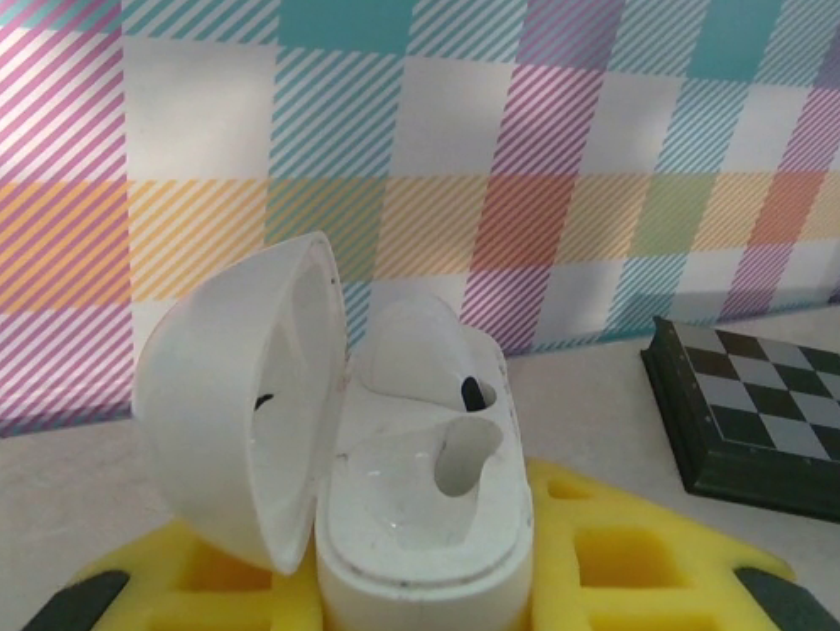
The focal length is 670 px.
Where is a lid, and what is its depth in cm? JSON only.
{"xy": [242, 364], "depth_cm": 5.5}
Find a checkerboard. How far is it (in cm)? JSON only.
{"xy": [783, 425], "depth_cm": 50.5}
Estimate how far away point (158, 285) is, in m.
0.446
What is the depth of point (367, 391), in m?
0.077
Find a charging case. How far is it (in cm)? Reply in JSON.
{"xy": [389, 449], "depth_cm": 6.8}
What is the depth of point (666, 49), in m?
0.543
